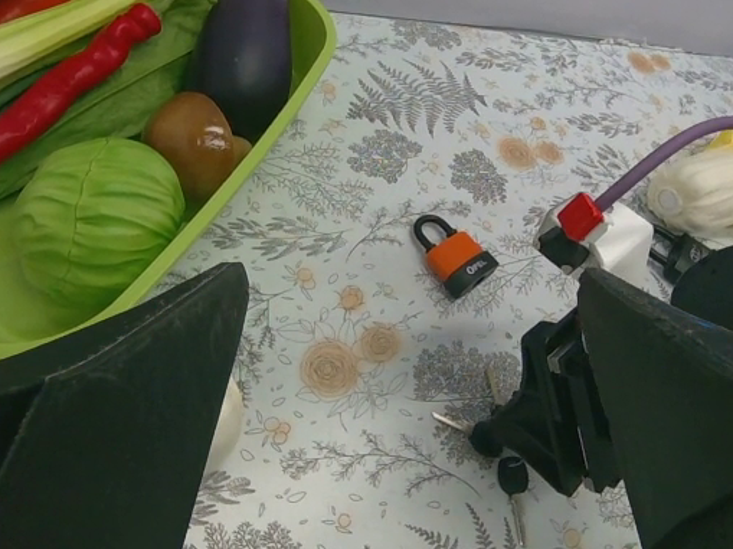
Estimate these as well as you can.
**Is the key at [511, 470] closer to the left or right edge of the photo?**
right

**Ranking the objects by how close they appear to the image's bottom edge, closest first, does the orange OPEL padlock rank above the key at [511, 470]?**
no

